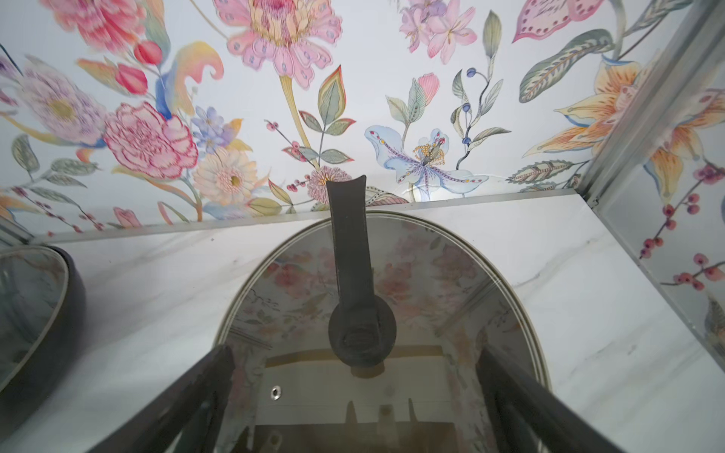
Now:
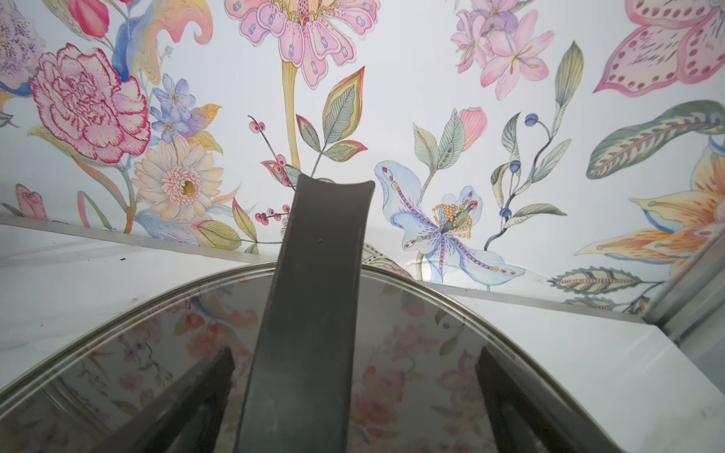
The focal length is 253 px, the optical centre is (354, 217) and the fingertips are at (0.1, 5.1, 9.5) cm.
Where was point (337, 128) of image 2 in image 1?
[331, 112]
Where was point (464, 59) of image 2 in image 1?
[412, 41]
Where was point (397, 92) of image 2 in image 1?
[368, 77]
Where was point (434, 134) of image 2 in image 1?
[402, 99]
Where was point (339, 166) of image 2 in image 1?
[338, 138]
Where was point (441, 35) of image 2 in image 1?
[391, 29]
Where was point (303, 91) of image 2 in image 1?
[299, 93]
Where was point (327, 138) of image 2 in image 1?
[325, 121]
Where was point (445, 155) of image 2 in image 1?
[414, 111]
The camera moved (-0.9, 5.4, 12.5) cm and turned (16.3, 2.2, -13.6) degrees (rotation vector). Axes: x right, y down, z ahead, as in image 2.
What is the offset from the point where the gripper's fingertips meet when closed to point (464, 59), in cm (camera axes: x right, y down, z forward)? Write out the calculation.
In image 1: (412, 41)
Lens distortion: small
With the camera's turn undone = (412, 41) rotated by (-16.3, -2.2, 13.6) degrees = (422, 147)
Shift in y = 147 − 59 = 88 px
Pixels from centre = 147 − 217 = -70 px
Depth = (focal length × move down − pixels from centre × move ahead) / shift = (253 × 5.4 − (-70) × 12.5) / 88 = (1366.2 − (-875)) / 88 = 2241.2 / 88 = 25.5 cm
Right of the camera ≈ 11.1 cm
Down from the camera ≈ -14.9 cm
Offset = (right, down, depth) − fingertips = (11.1, -14.9, 25.5) − (0.1, 5.1, 9.5) = (11.0, -20.0, 16.0) cm
Between the fingers? no
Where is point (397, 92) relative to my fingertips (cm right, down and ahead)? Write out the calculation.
In image 1: (368, 77)
Lens distortion: small
With the camera's turn undone = (368, 77) rotated by (-16.3, -2.2, 13.6) degrees = (379, 165)
Shift in y = 165 − 92 = 73 px
Pixels from centre = 165 − 217 = -52 px
Depth = (focal length × move down − pixels from centre × move ahead) / shift = (253 × 5.4 − (-52) × 12.5) / 73 = (1366.2 − (-650)) / 73 = 2016.2 / 73 = 27.6 cm
Right of the camera ≈ 4.7 cm
Down from the camera ≈ -12.8 cm
Offset = (right, down, depth) − fingertips = (4.7, -12.8, 27.6) − (0.1, 5.1, 9.5) = (4.6, -17.9, 18.1) cm
Between the fingers? no
